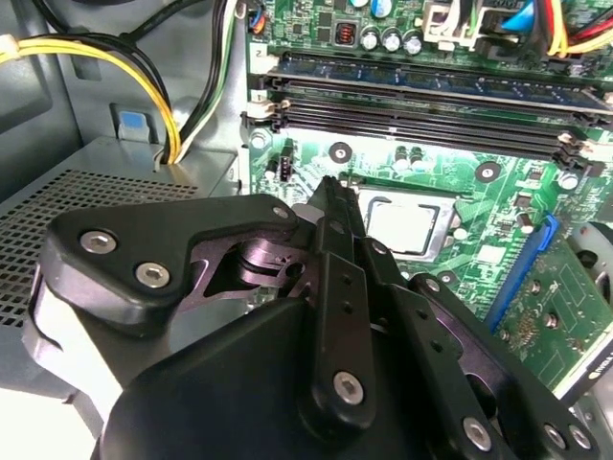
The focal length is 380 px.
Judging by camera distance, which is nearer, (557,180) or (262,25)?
(262,25)

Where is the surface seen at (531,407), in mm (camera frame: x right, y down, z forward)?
(50, 40, 84)

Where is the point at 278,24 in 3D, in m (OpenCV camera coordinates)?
(-0.012, -0.090, 0.166)

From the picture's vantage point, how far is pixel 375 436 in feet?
0.214

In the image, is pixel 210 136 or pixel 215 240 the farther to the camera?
pixel 210 136

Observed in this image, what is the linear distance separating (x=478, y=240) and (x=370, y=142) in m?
0.087

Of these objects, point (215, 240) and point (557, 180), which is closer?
point (215, 240)

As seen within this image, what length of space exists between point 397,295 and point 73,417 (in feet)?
0.313

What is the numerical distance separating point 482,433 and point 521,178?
0.159m

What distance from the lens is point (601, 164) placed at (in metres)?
0.160

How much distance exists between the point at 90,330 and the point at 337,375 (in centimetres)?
4.3

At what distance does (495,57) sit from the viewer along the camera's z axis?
0.141m

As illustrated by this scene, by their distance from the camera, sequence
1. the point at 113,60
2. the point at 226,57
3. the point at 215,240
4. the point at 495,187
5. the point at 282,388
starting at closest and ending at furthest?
1. the point at 282,388
2. the point at 215,240
3. the point at 113,60
4. the point at 226,57
5. the point at 495,187

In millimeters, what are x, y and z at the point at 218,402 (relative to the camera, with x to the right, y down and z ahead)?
(-13, 27, 58)

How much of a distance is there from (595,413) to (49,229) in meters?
0.339

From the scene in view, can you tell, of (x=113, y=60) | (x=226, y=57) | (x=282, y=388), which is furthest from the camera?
(x=226, y=57)

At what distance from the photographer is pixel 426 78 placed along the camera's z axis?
15.2 cm

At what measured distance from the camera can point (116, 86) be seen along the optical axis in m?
0.206

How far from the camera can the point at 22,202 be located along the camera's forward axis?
167mm

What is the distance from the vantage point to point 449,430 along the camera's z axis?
0.063 meters

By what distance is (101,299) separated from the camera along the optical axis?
0.065m

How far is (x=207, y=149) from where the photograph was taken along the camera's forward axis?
0.218m

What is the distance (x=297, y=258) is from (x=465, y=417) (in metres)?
0.063
